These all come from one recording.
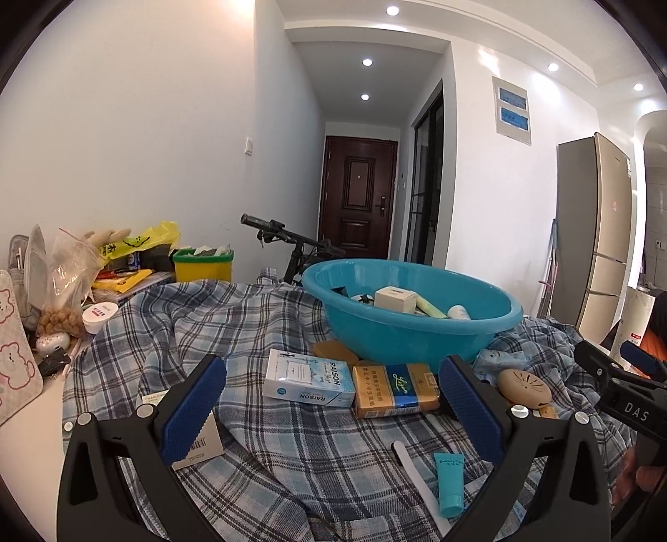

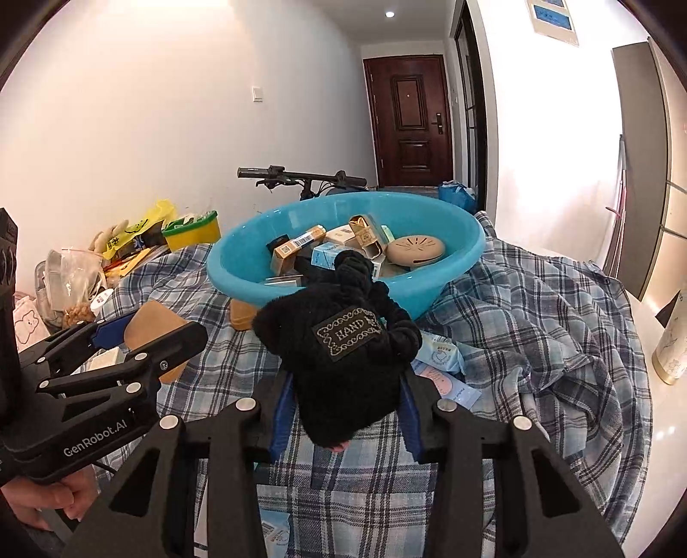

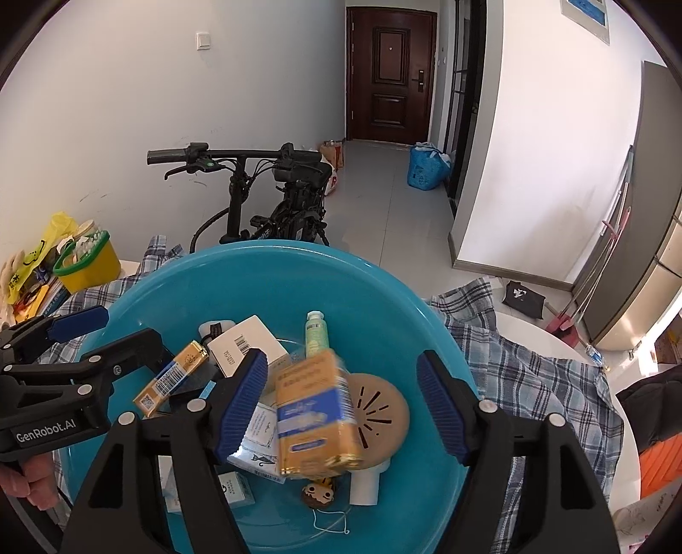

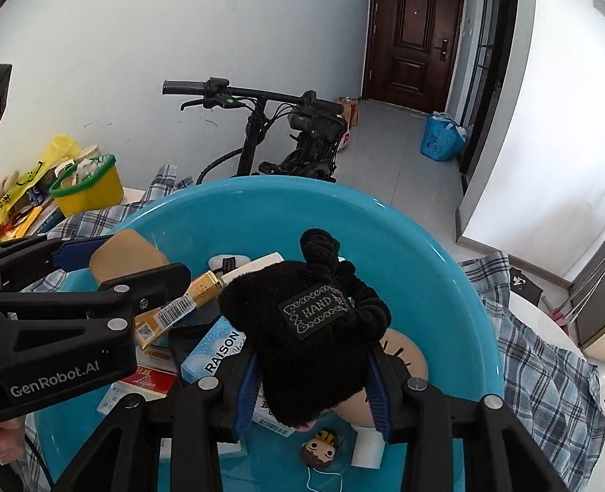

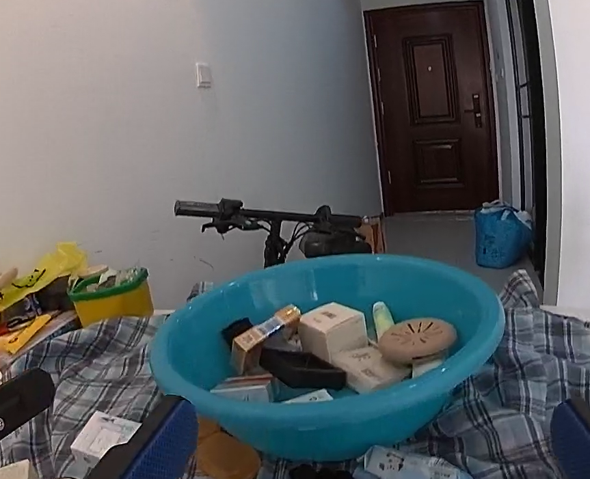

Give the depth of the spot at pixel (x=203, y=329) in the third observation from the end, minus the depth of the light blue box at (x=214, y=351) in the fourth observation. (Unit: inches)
3.7 inches
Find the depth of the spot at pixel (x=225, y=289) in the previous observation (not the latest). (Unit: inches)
4.4 inches
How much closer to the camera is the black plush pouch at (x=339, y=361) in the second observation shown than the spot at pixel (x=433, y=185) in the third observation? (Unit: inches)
85.2 inches
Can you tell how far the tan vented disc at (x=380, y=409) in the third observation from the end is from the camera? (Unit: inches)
7.2 inches
